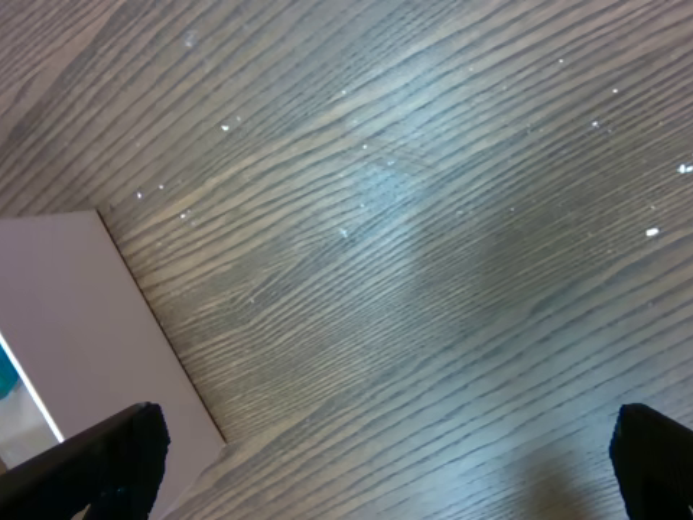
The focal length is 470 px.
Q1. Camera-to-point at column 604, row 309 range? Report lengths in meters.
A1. 0.265m

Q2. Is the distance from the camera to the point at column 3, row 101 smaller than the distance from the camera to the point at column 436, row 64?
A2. no

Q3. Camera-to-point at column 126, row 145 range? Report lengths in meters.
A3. 0.317m

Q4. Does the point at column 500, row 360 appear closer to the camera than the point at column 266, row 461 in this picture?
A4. yes

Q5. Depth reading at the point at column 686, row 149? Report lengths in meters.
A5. 0.240m

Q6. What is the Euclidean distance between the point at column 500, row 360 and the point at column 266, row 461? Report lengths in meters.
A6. 0.179m

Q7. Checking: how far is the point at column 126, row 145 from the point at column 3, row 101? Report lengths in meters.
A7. 0.094m

